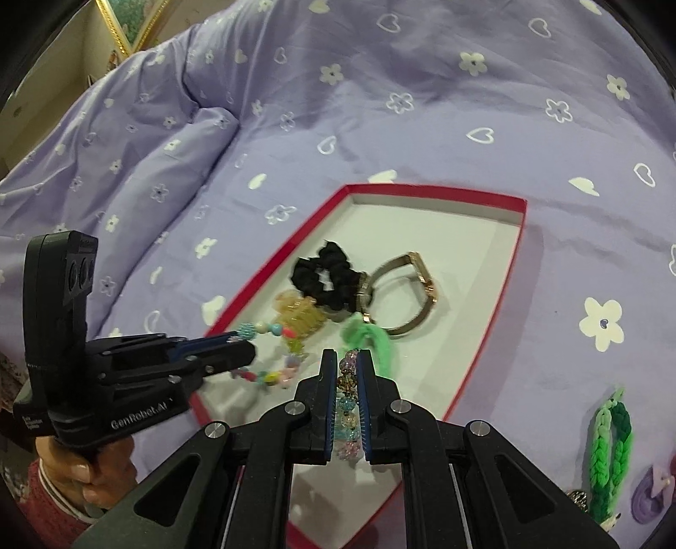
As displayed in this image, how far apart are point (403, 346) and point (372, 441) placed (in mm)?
110

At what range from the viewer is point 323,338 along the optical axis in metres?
0.20

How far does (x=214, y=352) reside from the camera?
15.5cm

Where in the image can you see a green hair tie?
[372, 340]

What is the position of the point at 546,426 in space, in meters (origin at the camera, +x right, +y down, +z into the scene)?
(0.117, 0.079, 0.100)

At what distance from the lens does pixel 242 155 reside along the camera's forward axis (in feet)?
1.67

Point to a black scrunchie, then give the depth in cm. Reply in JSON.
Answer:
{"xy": [328, 273], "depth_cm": 22.8}

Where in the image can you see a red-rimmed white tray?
[521,220]

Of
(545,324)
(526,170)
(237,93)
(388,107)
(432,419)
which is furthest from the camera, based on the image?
(237,93)

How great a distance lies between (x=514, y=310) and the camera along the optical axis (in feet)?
0.49

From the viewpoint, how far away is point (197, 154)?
19.81 inches

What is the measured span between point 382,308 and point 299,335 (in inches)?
2.72

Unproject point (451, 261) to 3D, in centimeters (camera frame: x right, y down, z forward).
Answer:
(8.8, -2.3, 19.8)

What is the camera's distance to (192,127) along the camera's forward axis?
503 millimetres

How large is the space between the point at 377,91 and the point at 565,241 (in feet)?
1.15

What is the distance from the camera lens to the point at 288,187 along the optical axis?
365 mm

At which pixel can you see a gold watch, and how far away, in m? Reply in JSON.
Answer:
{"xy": [416, 292], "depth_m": 0.195}

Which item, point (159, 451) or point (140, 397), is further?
point (159, 451)

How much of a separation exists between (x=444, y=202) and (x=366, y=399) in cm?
21.1

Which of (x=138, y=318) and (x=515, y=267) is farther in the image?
(x=138, y=318)

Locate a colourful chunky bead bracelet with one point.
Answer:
(271, 376)

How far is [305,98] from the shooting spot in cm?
38.8

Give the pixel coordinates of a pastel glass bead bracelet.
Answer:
(349, 380)
